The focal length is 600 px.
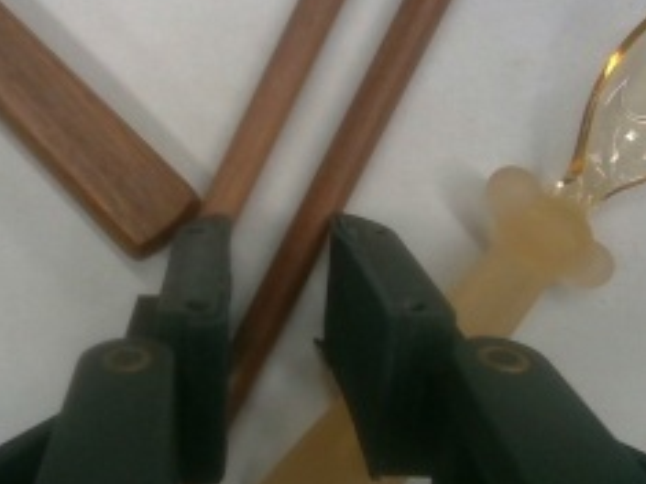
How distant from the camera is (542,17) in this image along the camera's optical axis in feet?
0.384

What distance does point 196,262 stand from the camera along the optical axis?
77 millimetres

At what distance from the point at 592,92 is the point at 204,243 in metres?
0.078

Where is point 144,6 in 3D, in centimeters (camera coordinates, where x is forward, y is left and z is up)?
(10.8, 3.4, 4.5)

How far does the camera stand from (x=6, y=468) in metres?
0.059

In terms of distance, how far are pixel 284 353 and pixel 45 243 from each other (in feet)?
0.164

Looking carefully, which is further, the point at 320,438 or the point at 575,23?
the point at 575,23

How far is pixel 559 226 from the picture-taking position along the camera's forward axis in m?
0.109

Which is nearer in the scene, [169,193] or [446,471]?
[446,471]

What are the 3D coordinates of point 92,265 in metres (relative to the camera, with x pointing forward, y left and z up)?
(0.108, 0.044, -0.005)

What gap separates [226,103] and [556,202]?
0.061m

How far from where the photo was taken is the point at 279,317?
0.112 metres

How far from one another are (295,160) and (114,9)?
0.045 meters

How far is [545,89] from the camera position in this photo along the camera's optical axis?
0.385ft

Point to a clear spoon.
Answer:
(606, 149)

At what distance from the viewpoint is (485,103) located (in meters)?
0.116

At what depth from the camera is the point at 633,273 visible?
12.0cm

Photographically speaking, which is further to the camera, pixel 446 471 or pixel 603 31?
pixel 603 31
